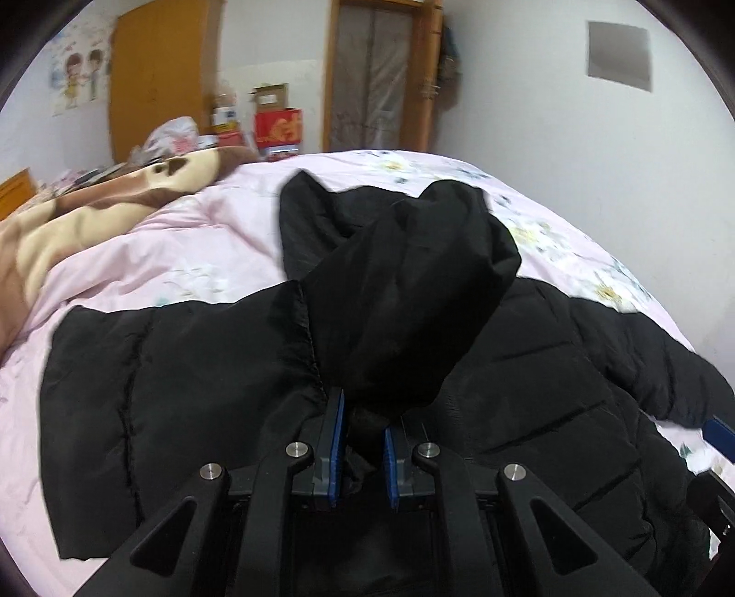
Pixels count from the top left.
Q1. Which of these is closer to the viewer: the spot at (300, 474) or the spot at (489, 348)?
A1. the spot at (300, 474)

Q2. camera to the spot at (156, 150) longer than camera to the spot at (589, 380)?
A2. yes

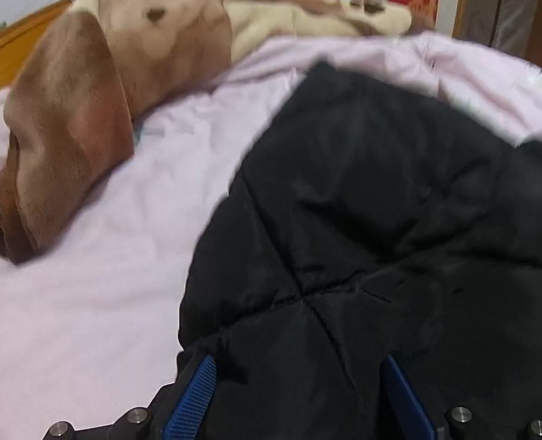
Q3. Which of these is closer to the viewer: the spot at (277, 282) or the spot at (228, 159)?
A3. the spot at (277, 282)

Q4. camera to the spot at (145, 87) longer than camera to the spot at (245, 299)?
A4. yes

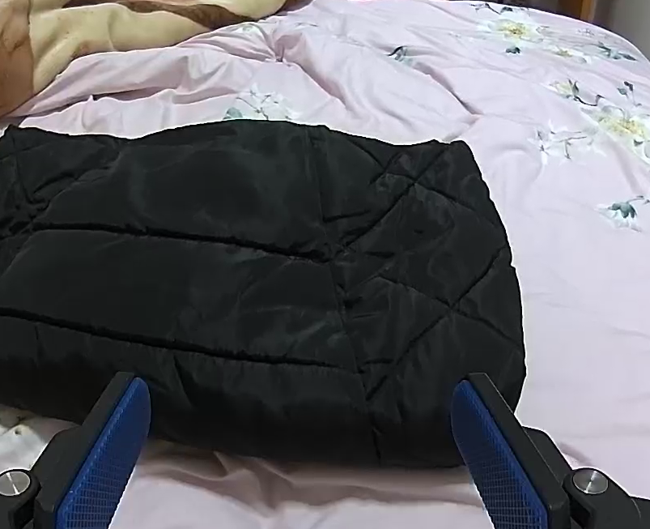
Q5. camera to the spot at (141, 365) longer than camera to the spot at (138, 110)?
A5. no

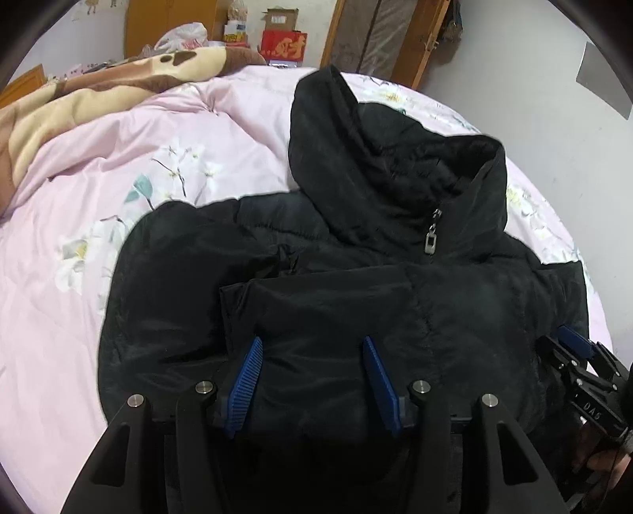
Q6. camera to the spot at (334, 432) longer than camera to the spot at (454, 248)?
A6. no

